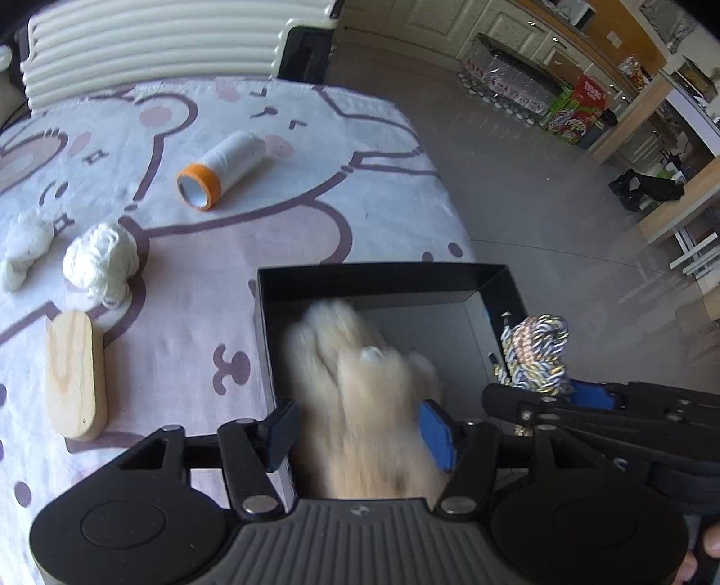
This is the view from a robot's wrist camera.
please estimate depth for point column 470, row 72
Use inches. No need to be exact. Depth: 39 in.
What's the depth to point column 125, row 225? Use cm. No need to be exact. The depth is 24 cm.
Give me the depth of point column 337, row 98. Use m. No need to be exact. Approximately 0.40 m.
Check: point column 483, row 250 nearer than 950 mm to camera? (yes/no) yes
